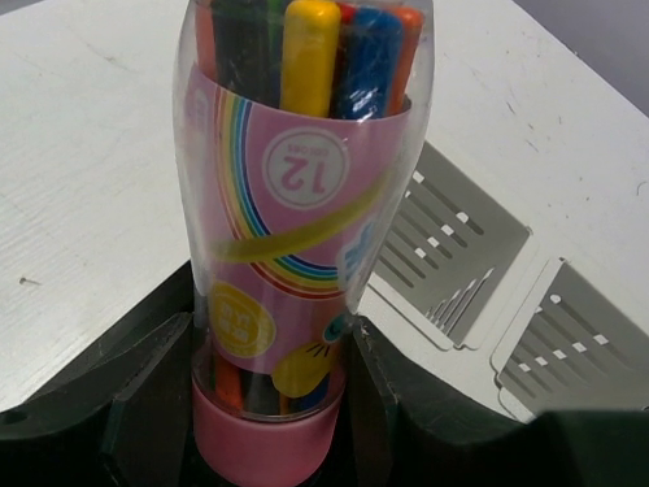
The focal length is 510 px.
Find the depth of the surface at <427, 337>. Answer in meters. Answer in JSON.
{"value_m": 0.185}
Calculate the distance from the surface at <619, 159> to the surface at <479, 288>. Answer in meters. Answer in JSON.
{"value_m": 0.405}
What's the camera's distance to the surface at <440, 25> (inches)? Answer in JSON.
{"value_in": 20.7}
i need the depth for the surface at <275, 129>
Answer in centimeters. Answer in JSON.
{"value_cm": 8.4}
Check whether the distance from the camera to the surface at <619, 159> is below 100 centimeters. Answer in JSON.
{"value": true}
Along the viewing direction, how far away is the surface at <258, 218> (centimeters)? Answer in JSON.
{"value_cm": 9.3}
